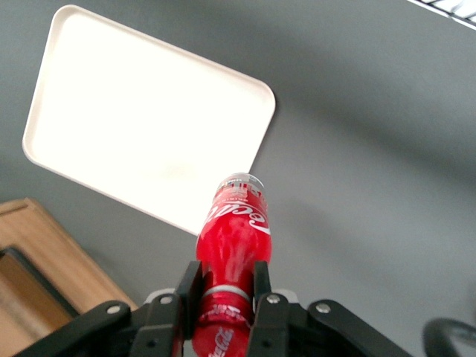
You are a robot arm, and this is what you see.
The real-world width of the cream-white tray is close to 10.6in.
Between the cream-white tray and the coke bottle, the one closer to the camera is the coke bottle.
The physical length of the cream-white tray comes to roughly 15.0in.
